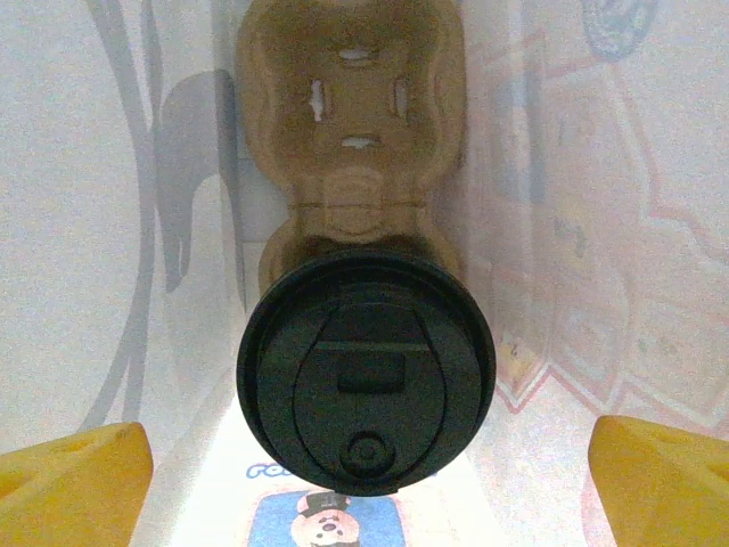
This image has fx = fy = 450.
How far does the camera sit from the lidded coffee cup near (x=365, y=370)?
Maybe 12.9 cm.
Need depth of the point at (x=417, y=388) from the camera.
About 13.1 cm from the camera.
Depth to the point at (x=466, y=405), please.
I'd estimate 13.5 cm.
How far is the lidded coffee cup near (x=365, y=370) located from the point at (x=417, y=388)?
Looks like 1.7 cm.
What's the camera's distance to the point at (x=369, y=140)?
That's 20.6 cm.
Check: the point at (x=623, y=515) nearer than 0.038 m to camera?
No.
